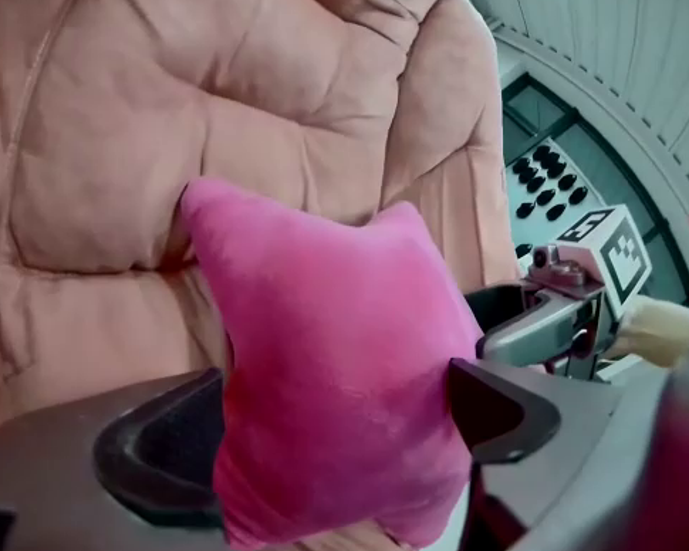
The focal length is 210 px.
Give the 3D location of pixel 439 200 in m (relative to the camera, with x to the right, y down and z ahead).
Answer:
(0.132, -0.102, 0.273)

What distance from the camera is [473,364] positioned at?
0.096 metres

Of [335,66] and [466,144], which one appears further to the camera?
[466,144]

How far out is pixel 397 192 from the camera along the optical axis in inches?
11.69

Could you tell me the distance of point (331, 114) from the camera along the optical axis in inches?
7.90

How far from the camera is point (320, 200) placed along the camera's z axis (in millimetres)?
223

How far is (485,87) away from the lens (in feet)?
0.757

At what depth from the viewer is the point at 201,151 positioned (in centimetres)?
12.1

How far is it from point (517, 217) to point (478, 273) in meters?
2.732

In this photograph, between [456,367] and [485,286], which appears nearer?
[456,367]

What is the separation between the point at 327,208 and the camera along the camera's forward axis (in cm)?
23.3

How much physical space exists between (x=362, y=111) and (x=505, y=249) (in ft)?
0.862

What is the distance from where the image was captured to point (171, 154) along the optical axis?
0.331 feet

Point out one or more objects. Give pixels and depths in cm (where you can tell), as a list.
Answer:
- salmon cushion (235, 77): 12.1 cm
- pillow (333, 389)

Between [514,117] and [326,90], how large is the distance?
348.4 cm

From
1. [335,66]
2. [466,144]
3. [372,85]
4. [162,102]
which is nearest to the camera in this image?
[162,102]

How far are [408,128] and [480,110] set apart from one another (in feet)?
0.414

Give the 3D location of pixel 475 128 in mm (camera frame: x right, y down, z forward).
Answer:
(198, -216, 252)
